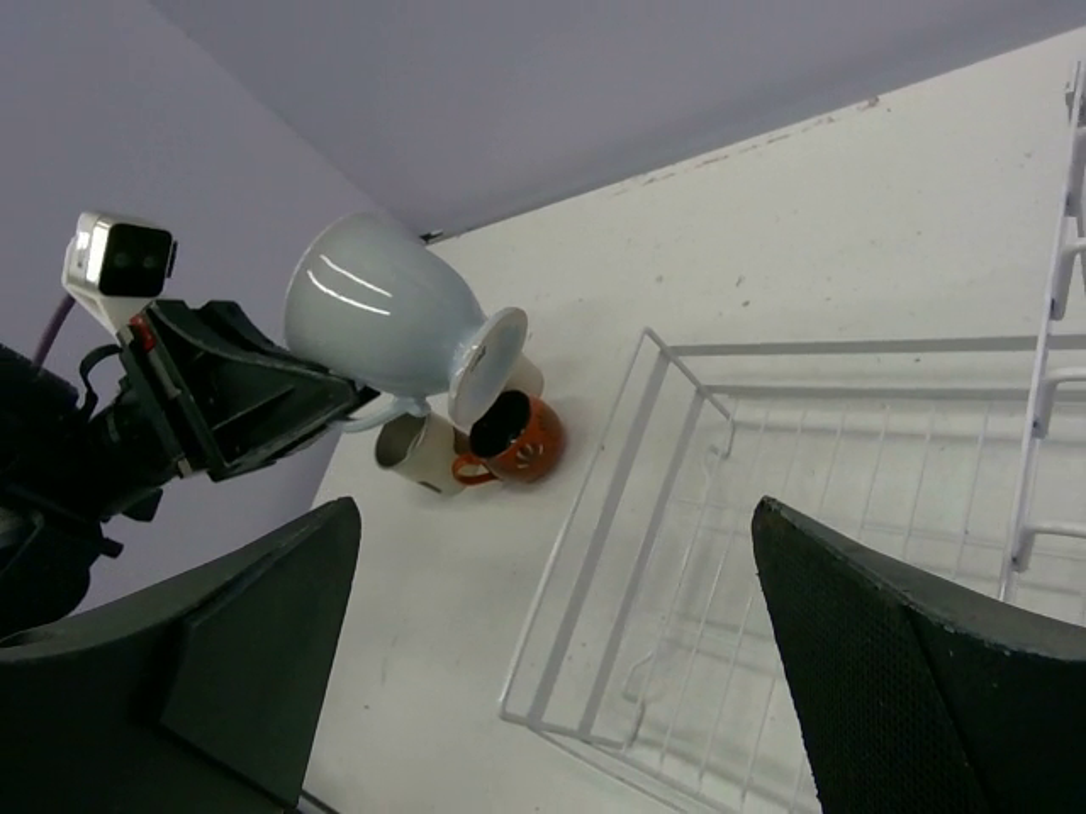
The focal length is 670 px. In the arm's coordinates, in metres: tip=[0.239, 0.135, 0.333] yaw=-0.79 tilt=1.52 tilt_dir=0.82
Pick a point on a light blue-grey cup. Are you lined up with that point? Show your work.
Light blue-grey cup: at (382, 312)
Going straight down, the gripper lands at: (921, 731)
Offset right in the image ≈ -0.110 m
Offset up in the image ≈ 0.140 m
Image right, in the arm's axes = (cos(yaw), sin(yaw)) = (cos(-0.79), sin(-0.79)) = (0.704, -0.710)
Image up, in the arm's axes = (-sin(yaw), cos(yaw)) = (0.710, 0.704)
Move = offset right × image right + offset up × image up = -0.110 × (0.704, -0.710) + 0.140 × (0.710, 0.704) = (0.022, 0.177) m
New position = tip + move = (0.239, 0.135) + (0.022, 0.177) = (0.261, 0.312) m
Length of the move = √(0.022² + 0.177²) = 0.178 m
Lined up (within 0.02 m)? 0.178 ≥ 0.02, so no
